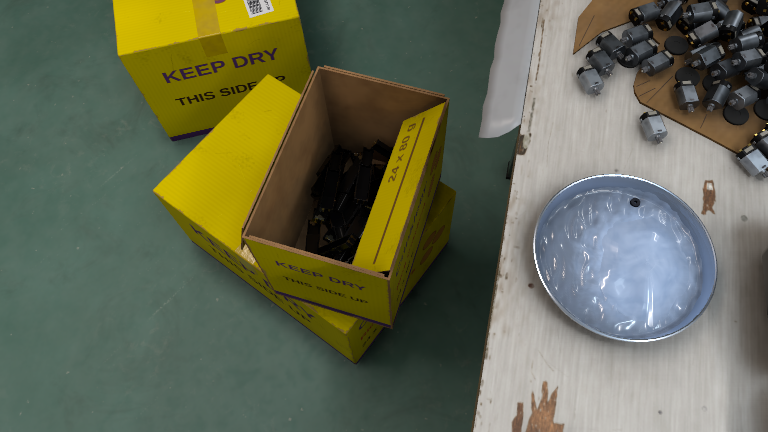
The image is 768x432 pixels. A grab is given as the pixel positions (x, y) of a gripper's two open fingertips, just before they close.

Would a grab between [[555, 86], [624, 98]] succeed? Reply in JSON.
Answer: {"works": true}

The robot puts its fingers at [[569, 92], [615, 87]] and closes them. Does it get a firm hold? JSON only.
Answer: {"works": true}

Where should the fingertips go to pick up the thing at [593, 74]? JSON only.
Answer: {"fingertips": [[573, 66], [606, 103]]}

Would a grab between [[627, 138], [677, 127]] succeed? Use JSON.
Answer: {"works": true}

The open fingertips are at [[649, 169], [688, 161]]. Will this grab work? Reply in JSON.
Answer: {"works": false, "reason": "misses"}

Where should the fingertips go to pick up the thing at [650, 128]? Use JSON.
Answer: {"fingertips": [[632, 135], [672, 128]]}

